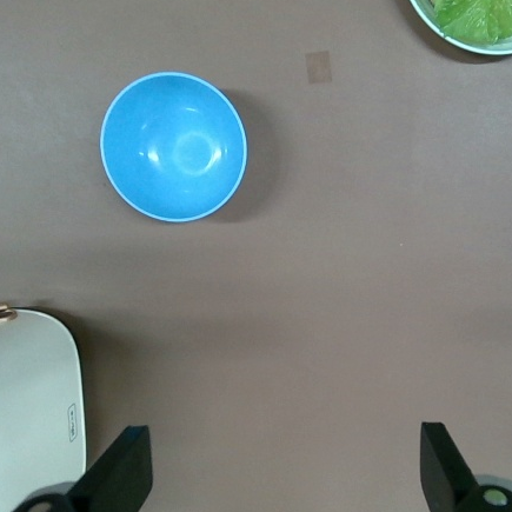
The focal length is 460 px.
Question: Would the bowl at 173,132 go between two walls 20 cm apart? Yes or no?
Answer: Yes

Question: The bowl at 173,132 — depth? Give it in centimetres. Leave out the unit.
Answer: 46.0

